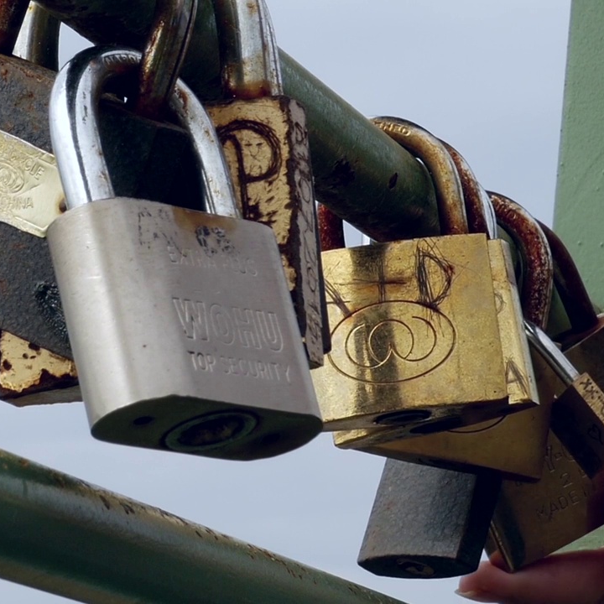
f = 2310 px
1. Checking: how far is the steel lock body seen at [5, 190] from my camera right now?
~18.0 inches
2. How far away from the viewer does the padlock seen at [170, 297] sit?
~16.2 inches
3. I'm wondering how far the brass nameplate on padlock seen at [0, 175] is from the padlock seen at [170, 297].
~2.5 inches
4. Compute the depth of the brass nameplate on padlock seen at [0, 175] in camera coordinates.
~18.0 inches
